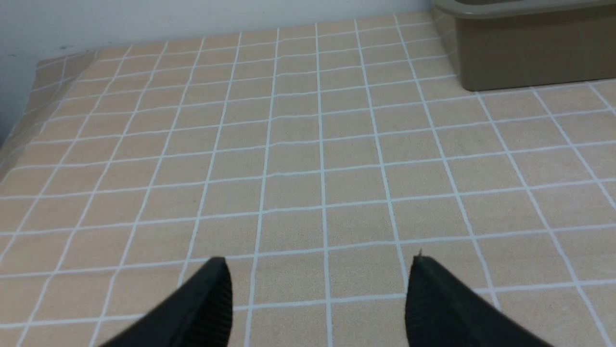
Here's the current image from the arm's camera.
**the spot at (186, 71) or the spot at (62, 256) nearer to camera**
spot at (62, 256)

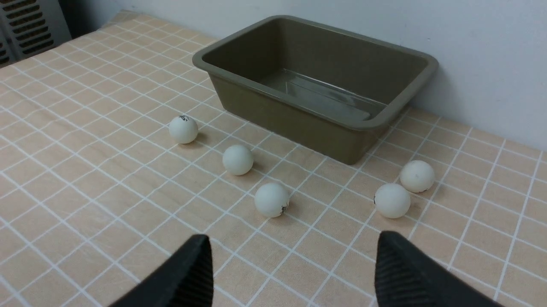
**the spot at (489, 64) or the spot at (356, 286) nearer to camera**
spot at (356, 286)

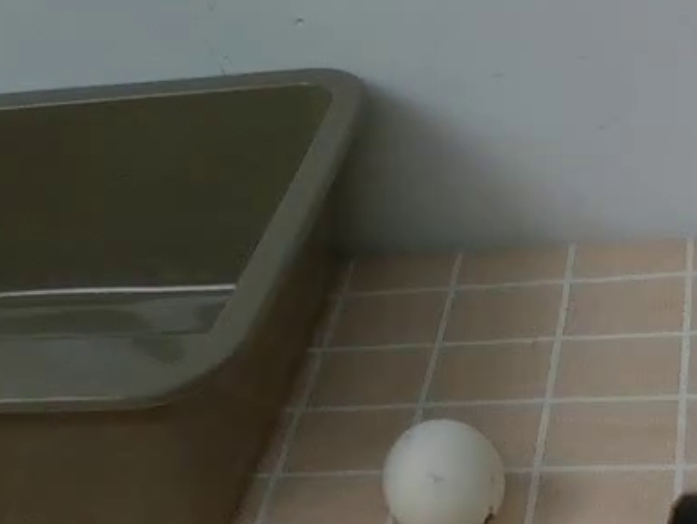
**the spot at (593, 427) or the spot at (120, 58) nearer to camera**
spot at (593, 427)

